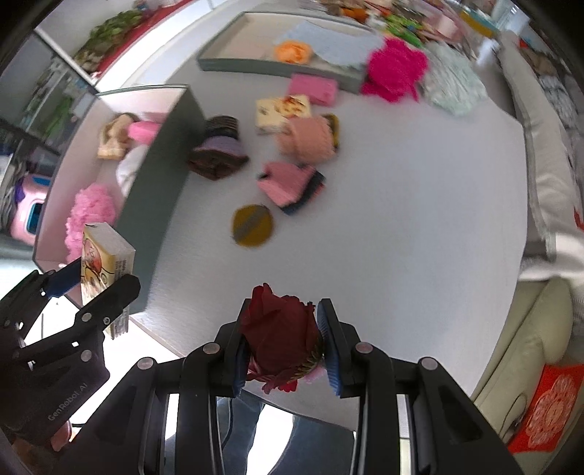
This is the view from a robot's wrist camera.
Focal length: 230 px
(1) the box wall near 161,183 vs the white table near 402,219, which is further away
Answer in a sentence.
Solution: Of the box wall near 161,183 and the white table near 402,219, the more remote from the camera is the white table.
(2) the surface at 182,168 vs the dark red fabric rose near 281,329, which is further away
Answer in a sentence.
Solution: Of the surface at 182,168 and the dark red fabric rose near 281,329, the more remote from the camera is the surface at 182,168.
(3) the surface at 102,321 vs the surface at 217,261, which is further away
Answer in a sentence.
Solution: Of the surface at 102,321 and the surface at 217,261, the more remote from the camera is the surface at 217,261.
